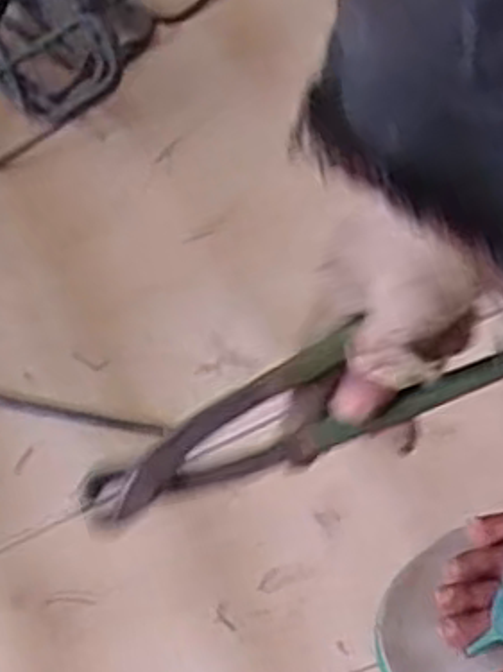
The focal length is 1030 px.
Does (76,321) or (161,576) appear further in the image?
(76,321)

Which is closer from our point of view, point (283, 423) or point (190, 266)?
point (283, 423)

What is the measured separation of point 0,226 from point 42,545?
0.822ft

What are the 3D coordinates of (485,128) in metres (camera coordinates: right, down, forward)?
(0.035, -0.031, 0.158)

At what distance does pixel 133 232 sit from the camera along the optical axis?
72.9 cm

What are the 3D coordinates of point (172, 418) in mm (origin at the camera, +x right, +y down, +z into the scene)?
(-49, 52, 643)

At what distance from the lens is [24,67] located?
797 millimetres

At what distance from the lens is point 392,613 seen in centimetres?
53.7

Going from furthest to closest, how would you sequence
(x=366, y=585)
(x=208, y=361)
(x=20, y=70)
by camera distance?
(x=20, y=70)
(x=208, y=361)
(x=366, y=585)

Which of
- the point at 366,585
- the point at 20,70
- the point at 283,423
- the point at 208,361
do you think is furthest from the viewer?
the point at 20,70

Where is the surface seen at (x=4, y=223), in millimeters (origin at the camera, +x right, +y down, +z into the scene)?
(-173, -78, 733)

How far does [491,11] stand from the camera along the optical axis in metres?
0.148

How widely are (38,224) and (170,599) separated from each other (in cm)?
30.5

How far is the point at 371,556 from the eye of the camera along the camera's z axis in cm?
57.4

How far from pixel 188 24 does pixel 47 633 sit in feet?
1.744

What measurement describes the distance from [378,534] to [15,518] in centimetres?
21.2

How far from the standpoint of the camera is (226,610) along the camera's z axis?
1.815 ft

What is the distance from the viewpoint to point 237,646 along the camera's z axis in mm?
540

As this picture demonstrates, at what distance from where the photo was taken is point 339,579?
1.857ft

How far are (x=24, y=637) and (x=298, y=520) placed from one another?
0.167m

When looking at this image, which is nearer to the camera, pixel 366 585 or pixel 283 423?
pixel 283 423

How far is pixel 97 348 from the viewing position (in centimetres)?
66.9

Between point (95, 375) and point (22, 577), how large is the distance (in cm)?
14.5
